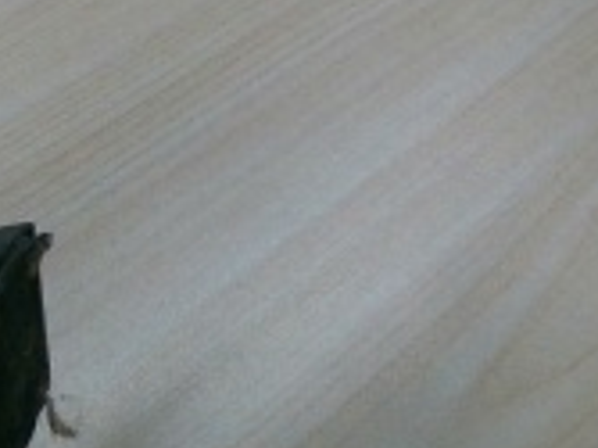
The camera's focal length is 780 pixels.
The extra depth of the surface at column 69, row 152 over the surface at column 413, row 442 is 2.1 centimetres.
A straight line from the surface at column 69, row 152 to the surface at column 41, row 209 would be 1.3 centimetres long.
From the lens, the surface at column 581, row 191 is about 15.2 centimetres away.
In the real scene, the surface at column 413, row 442 and the surface at column 220, row 148 are separated by 6.5 centimetres, point to point.
The photo places the surface at column 41, row 209 at a depth of 14.1 centimetres.
distance from the surface at column 581, row 191 to the surface at column 420, row 227 is roughly 3.4 centimetres
Relative to the camera, the surface at column 16, row 306 sits at a depth of 8.8 centimetres.
